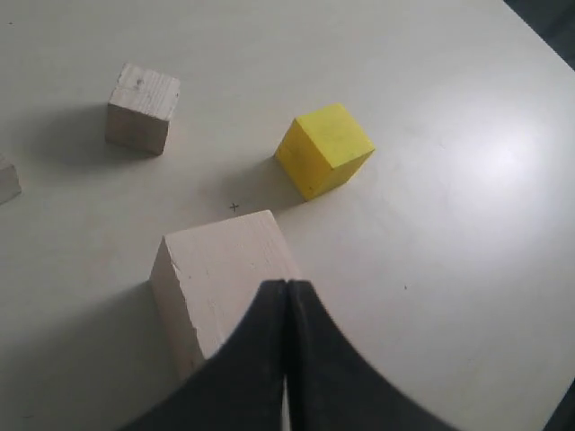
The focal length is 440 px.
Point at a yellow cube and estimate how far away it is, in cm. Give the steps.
Location: (324, 147)
Endpoints: (287, 173), (357, 124)
Size in pixels = sqrt((357 - 287)^2 + (173 - 124)^2) = 85 px
Physical size: about 8.2 cm
Distance = focal length * physical size / size in pixels = 440 * 8.2 / 85 = 42.4 cm
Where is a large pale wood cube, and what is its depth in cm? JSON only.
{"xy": [210, 268], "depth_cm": 27.6}
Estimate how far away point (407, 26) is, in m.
0.667
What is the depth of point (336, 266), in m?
0.408
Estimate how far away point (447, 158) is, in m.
0.546
